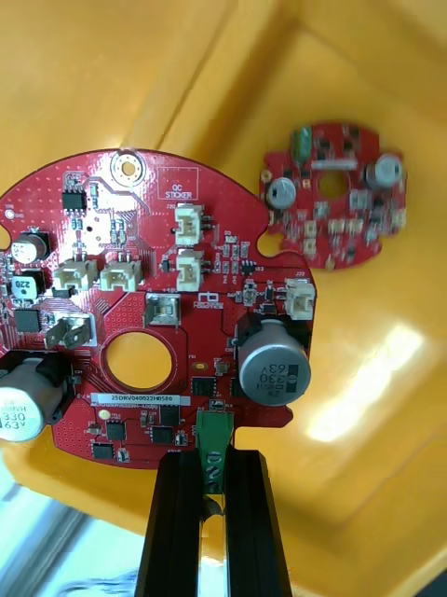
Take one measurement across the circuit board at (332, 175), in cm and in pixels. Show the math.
True span ~ 9.0 cm
Edges: (332, 122), (332, 269)
Apparent span = 269 - 122 = 147 px
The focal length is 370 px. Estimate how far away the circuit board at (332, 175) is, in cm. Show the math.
Depth = focal length * true span / apparent span = 370 * 9.0 / 147 = 22.7 cm
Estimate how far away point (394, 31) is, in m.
0.206
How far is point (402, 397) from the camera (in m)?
0.286
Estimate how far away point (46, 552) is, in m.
0.338
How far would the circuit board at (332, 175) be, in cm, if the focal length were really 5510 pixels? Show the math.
Depth = focal length * true span / apparent span = 5510 * 9.0 / 147 = 337.3 cm
